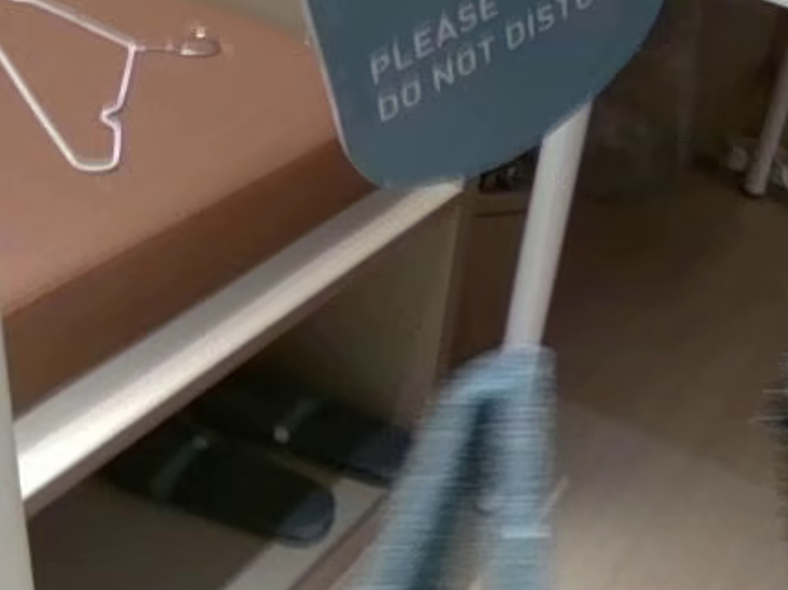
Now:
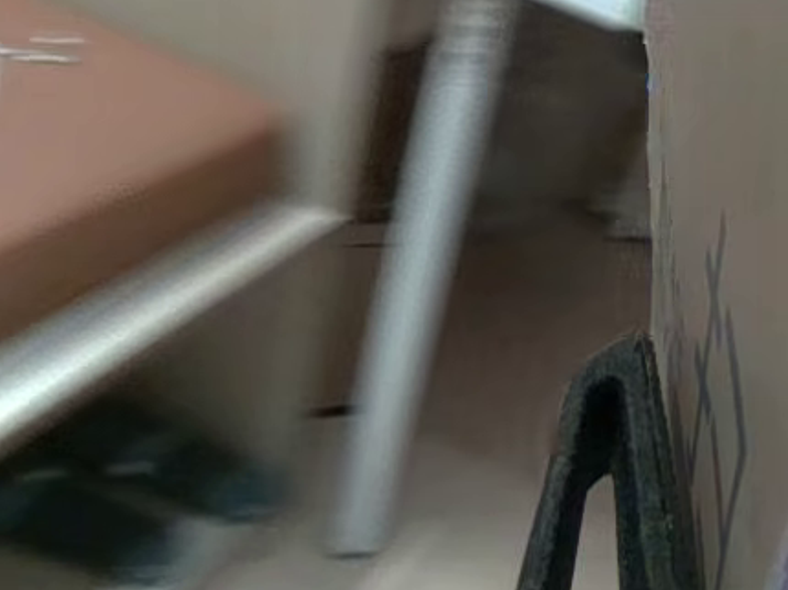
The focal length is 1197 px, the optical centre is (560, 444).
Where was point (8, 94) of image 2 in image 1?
[153, 86]
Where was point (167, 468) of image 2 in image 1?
[318, 432]
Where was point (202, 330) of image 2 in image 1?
[344, 302]
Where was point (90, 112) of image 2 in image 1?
[233, 101]
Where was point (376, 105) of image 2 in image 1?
hidden
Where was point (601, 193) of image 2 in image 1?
[733, 150]
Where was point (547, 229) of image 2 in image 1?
[673, 187]
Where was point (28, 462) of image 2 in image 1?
[190, 432]
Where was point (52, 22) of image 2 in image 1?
[194, 17]
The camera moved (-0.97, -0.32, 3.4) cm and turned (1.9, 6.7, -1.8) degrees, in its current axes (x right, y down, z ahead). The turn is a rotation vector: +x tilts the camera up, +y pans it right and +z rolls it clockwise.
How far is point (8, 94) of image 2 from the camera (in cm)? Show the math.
In image 1: (153, 86)
Lens distortion: small
Without the rotation = (153, 86) rotated by (-1.9, -6.7, 1.8) degrees = (6, 98)
Disparity in y = 98 - 94 = 4 px, too small to triangulate
Depth: about 93.3 cm
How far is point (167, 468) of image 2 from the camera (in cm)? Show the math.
In image 1: (318, 432)
Lens distortion: small
Without the rotation = (318, 432) rotated by (-1.9, -6.7, 1.8) degrees = (168, 462)
Disparity in y = 462 - 468 = -6 px, too small to triangulate
Depth: about 125.9 cm
